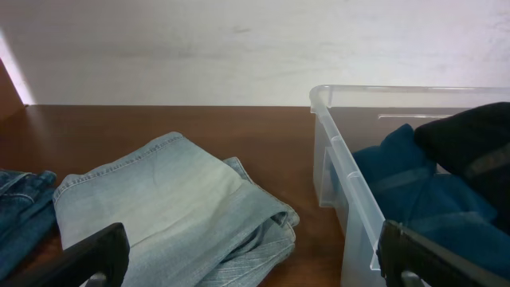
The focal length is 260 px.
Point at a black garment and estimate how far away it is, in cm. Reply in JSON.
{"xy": [464, 139], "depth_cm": 26.8}
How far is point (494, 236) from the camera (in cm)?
19.8
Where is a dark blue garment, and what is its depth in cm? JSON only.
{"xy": [27, 211], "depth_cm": 27.9}
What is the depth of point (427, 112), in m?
0.351
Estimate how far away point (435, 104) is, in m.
0.346
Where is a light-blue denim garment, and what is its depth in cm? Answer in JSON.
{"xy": [211, 236], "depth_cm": 24.6}
